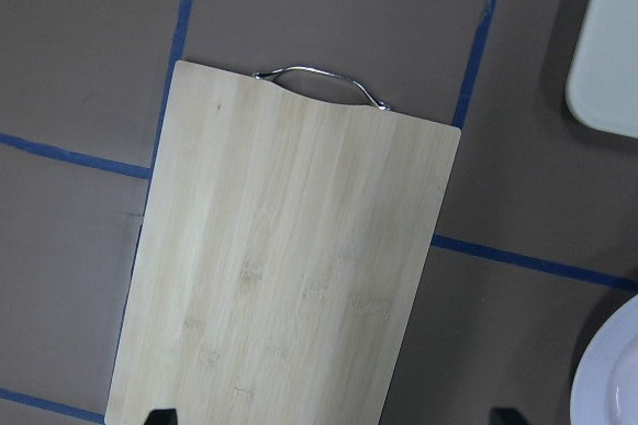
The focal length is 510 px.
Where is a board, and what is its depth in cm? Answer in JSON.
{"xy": [294, 204], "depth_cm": 43.1}
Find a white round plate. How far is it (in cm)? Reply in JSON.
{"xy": [605, 387], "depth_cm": 42.0}
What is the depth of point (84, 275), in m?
0.462
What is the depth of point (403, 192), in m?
0.424
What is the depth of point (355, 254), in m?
0.433
